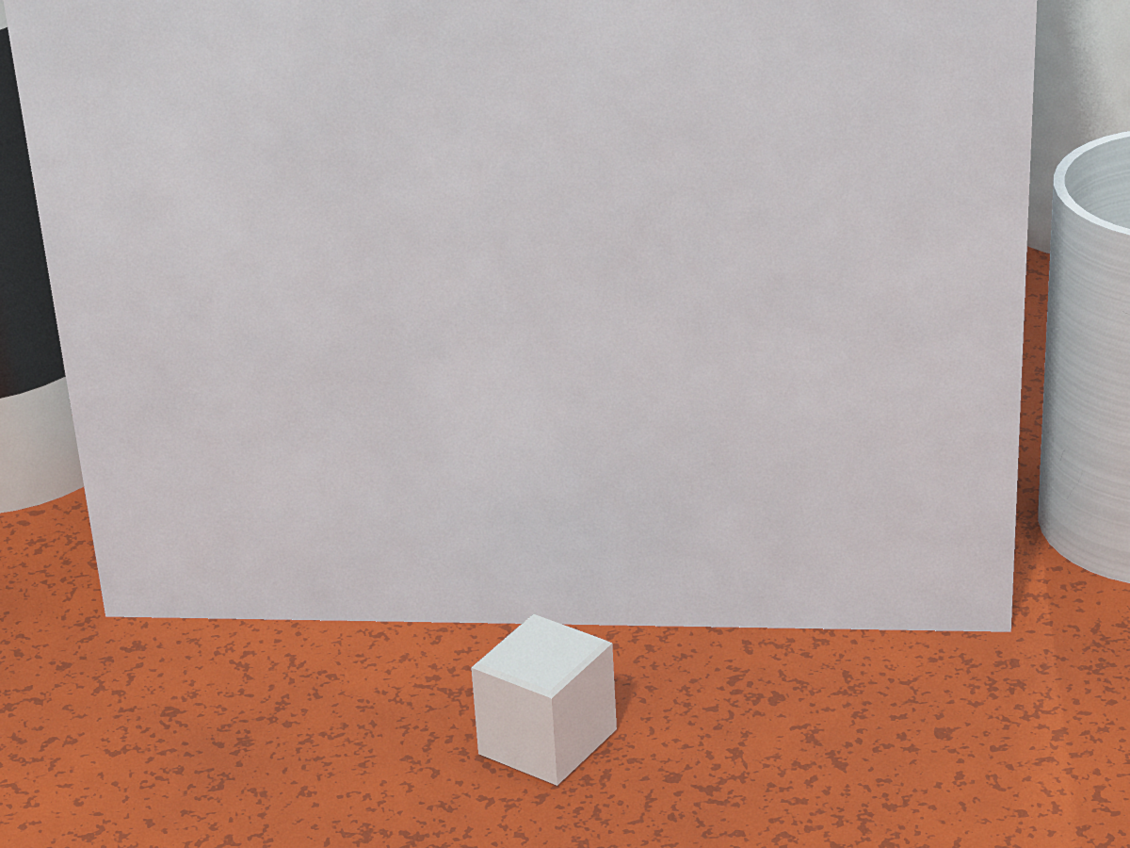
Say whether the block seen at (544, 698) is located less than 1000 mm from the camera that shot this. Answer: Yes.
Camera-wise, pixel (1032, 350) or pixel (507, 15), which is closer? Answer: Pixel (507, 15).
Going by depth from the camera, is pixel (1035, 172) the nearer one relative to pixel (904, 159)? Answer: No.
Give me the depth of pixel (1035, 237). Answer: 972 mm.
Please determine how far apart pixel (507, 15) and the block seen at (544, 698) are. Answer: 174 mm.
